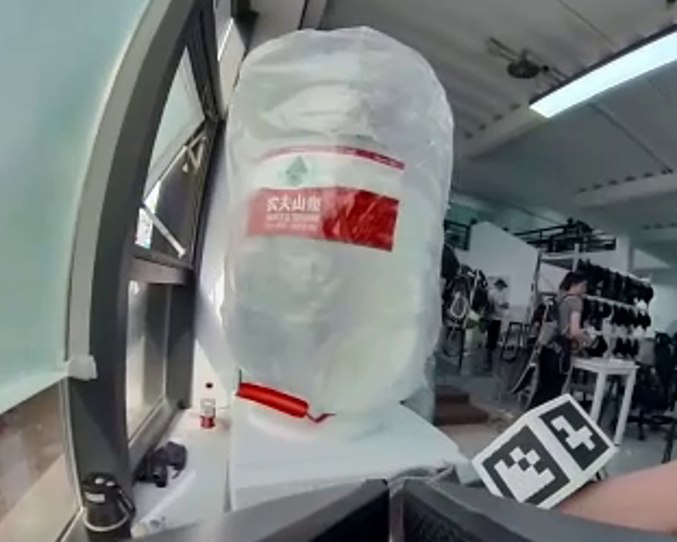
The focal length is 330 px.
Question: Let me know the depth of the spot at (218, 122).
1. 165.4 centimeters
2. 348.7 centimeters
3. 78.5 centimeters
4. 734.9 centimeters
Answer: 1.

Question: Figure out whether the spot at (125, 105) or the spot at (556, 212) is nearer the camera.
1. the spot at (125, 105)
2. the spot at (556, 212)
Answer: 1.

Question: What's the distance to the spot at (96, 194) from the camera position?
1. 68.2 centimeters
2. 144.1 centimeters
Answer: 1.

